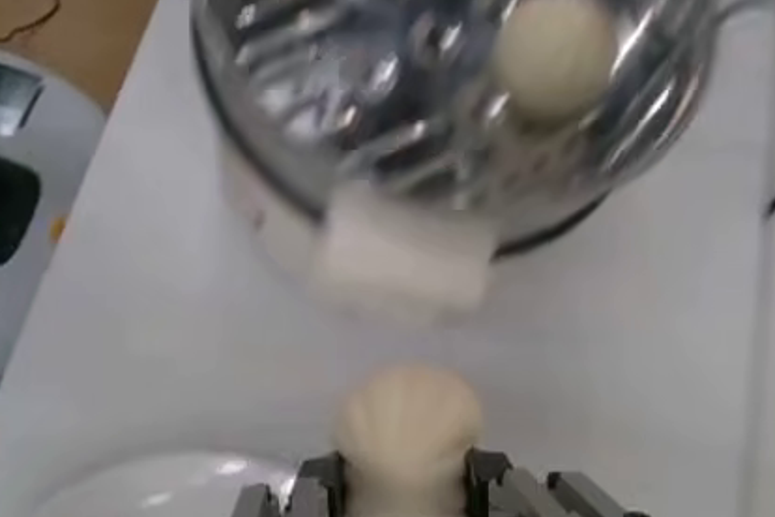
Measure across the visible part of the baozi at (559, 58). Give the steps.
Real size ≈ 7.3 cm
Edge pixels: (493, 58), (616, 58)
Size in the image = 616 − 493 = 123 px
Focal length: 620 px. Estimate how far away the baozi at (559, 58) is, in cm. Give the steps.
Depth = focal length × real size / size in the image = 620 × 7.3 / 123 = 36.8 cm
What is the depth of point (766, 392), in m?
0.558
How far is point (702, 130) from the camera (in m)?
0.605
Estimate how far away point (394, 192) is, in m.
0.362
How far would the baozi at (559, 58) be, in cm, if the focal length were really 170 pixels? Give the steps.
Depth = focal length × real size / size in the image = 170 × 7.3 / 123 = 10.1 cm
